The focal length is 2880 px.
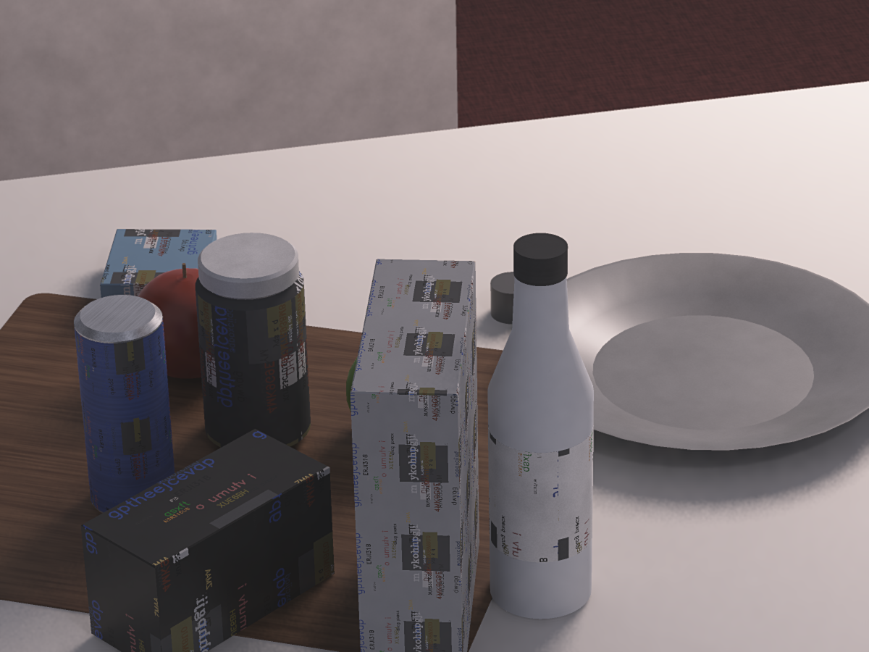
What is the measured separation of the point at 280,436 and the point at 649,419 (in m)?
0.238

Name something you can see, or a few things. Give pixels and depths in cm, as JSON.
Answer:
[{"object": "box", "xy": [416, 457], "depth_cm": 153.9}]

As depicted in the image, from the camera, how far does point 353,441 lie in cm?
153.7

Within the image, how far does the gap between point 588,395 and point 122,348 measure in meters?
0.285

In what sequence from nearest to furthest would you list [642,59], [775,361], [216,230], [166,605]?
[166,605] → [775,361] → [216,230] → [642,59]

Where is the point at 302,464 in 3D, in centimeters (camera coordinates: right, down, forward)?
(-7.7, 8.1, 168.0)

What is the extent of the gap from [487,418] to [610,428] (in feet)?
0.302

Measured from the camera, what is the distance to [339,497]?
178.8 cm

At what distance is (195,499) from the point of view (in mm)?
1650

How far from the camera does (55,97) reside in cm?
343.5

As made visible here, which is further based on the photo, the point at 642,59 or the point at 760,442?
the point at 642,59

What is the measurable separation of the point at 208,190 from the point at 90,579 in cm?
56.0

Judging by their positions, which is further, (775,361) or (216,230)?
(216,230)

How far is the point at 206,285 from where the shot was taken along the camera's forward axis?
1776 millimetres

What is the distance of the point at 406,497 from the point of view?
1552 millimetres

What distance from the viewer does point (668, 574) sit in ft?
5.618

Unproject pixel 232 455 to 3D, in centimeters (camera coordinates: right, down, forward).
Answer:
(-11.8, 7.6, 168.9)

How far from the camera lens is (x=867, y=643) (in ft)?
5.412
